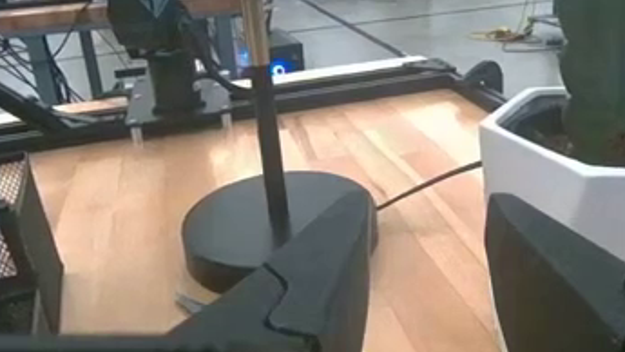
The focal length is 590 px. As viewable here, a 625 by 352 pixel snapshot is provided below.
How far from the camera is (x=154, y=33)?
67.5 centimetres

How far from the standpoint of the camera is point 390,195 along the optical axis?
544 millimetres

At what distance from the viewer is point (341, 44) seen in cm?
384.8

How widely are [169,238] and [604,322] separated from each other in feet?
1.568

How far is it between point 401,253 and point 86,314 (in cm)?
22.8

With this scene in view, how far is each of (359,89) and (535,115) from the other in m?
0.501

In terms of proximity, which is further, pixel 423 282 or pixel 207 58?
pixel 207 58

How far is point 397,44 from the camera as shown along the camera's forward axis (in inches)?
146.87

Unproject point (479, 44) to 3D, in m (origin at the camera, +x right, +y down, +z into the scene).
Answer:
(1.090, -0.856, 3.687)

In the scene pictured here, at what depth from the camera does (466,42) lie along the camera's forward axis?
3.679 m

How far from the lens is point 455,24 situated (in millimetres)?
4145

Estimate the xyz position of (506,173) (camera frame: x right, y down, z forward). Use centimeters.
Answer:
(9.9, -0.1, 28.9)

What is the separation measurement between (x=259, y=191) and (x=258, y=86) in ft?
0.403

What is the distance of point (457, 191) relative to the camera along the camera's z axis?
0.537 m

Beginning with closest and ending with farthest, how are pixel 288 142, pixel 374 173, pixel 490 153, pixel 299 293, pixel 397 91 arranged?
pixel 299 293 < pixel 490 153 < pixel 374 173 < pixel 288 142 < pixel 397 91

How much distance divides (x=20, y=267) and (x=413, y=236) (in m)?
0.275

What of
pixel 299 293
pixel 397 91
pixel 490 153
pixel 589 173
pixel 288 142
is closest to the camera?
pixel 299 293

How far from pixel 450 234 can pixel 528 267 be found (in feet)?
1.307

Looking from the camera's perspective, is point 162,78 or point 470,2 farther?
point 470,2

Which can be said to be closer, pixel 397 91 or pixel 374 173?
pixel 374 173

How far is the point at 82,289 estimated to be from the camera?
0.456m

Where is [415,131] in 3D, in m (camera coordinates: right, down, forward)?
(0.123, -0.053, 0.683)

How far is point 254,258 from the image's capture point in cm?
41.7
